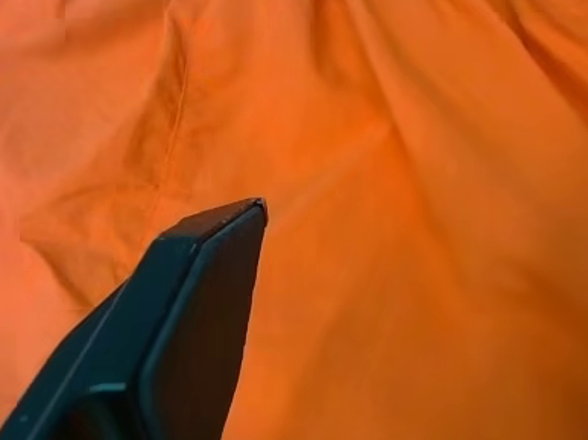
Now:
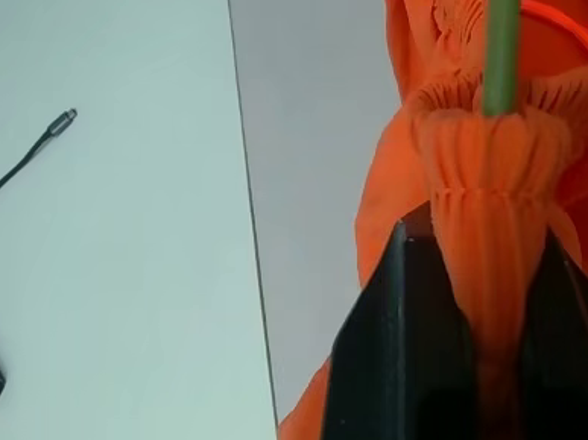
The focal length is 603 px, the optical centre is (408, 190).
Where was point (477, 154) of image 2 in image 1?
moved
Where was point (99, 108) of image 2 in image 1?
out of view
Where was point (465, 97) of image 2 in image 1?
moved
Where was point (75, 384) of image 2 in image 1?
out of view
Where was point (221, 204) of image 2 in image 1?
out of view
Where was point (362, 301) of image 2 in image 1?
on the gripper
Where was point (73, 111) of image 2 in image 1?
out of view
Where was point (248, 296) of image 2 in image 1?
out of view
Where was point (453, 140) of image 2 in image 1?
moved
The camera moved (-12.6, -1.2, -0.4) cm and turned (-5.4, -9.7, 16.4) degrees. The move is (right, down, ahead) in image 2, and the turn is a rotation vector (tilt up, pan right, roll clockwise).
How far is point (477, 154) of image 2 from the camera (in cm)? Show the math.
In image 1: it moved, so can't triangulate
Estimated depth: about 6.5 cm
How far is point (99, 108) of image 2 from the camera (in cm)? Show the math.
In image 1: out of view, so can't triangulate
Estimated depth: about 44.8 cm
